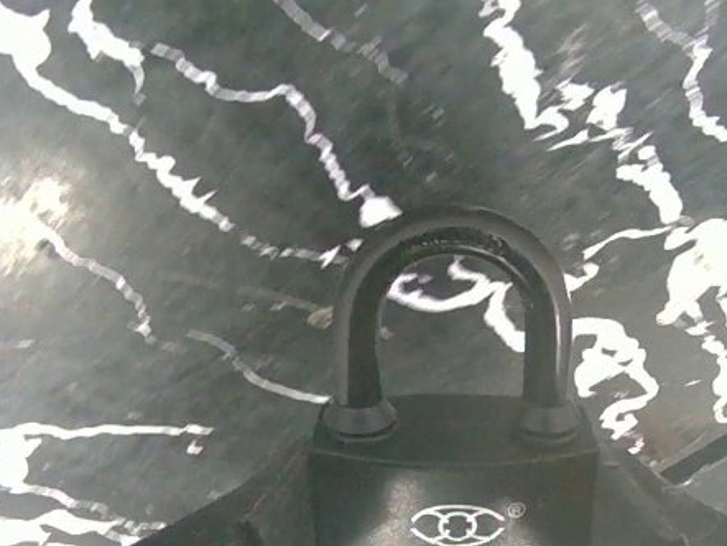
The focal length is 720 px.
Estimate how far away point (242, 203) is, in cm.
14.1
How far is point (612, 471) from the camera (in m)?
0.12
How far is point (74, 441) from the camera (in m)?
0.18
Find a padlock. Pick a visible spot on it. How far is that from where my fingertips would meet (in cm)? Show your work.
Where the fingertips would meet: pixel (459, 450), depth ≈ 14.9 cm
Padlock: pixel (454, 474), depth ≈ 12.4 cm
Ahead = object depth - fingertip depth = 12.4 - 14.9 = -2.5 cm
Right of the fingertips ≈ 0.0 cm
Down from the fingertips ≈ 0.1 cm
Total distance = √(ahead² + right² + down²) = √((-2.5)² + 0.0² + 0.1²) = 2.5 cm
